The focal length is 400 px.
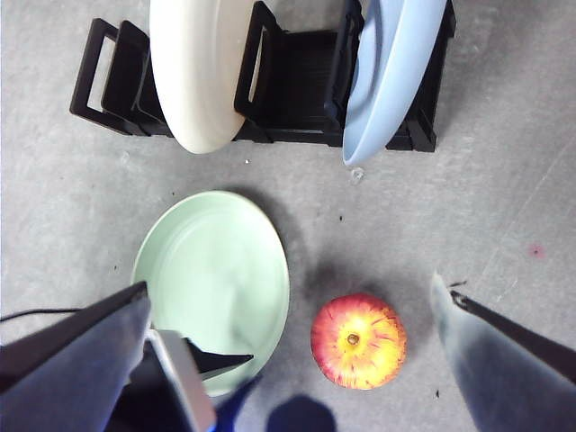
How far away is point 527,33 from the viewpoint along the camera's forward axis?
0.33 metres

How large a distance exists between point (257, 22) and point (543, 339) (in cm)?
35.1

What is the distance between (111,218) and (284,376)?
308 mm

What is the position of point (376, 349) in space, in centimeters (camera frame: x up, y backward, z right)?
(-9.5, -28.6, 5.7)

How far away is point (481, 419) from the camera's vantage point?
105 mm

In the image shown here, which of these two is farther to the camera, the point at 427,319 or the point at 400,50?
the point at 427,319

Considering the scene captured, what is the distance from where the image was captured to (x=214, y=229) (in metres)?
0.44

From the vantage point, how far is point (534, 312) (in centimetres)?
29.9

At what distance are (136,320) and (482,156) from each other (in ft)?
1.00

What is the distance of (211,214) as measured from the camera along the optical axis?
43.8 cm

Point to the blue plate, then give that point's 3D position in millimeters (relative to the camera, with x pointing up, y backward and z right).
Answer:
(391, 72), at (74, -211, 50)

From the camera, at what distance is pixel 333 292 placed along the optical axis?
0.37 metres

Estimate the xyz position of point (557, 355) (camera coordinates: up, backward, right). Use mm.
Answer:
(-30, -88, 57)

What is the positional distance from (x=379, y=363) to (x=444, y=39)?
10.20 inches

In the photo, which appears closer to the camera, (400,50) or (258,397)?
(400,50)

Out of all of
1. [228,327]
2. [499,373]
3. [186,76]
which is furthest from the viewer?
[228,327]

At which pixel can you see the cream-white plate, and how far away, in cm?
(193,67), 27.6 cm

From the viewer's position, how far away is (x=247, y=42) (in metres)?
0.35

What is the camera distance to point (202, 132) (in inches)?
12.53
